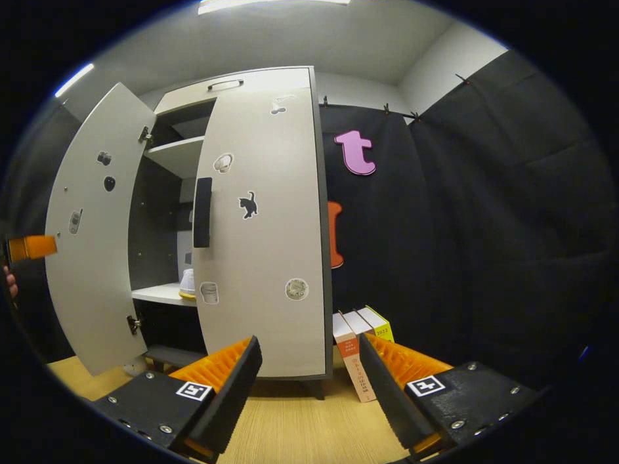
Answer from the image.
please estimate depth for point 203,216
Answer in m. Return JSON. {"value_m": 0.338}
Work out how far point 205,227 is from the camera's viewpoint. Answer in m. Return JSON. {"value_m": 0.336}
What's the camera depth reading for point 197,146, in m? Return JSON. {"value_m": 0.476}
